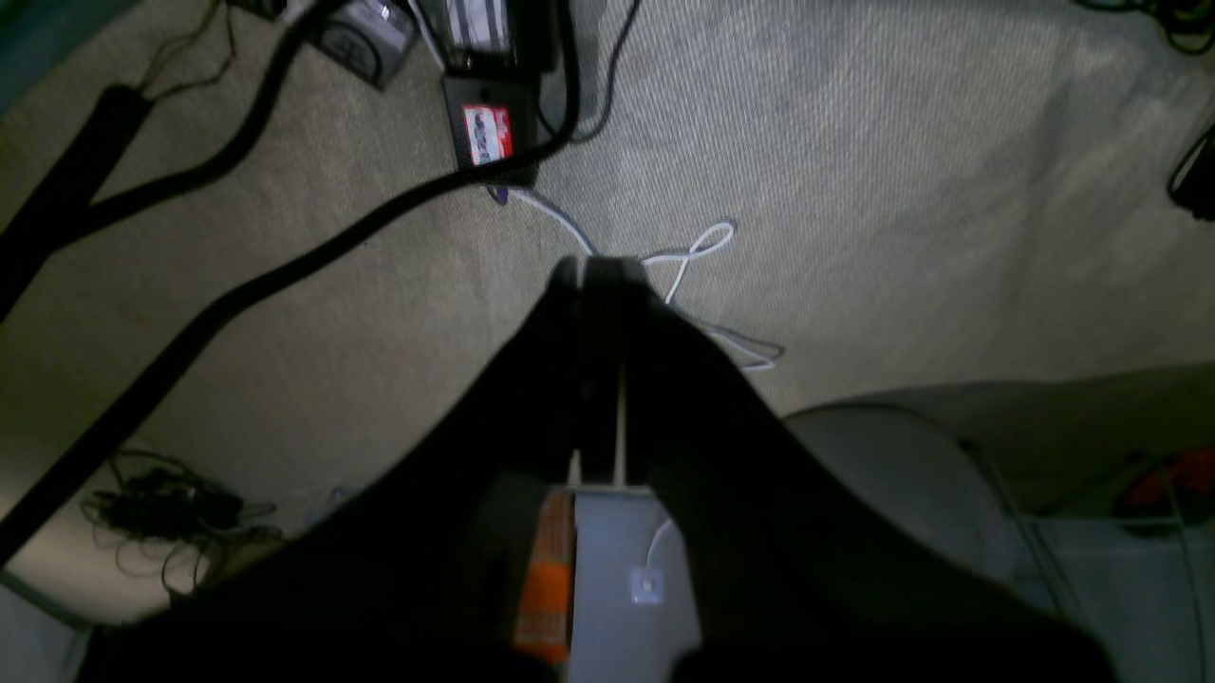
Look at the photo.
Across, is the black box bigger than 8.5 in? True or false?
false
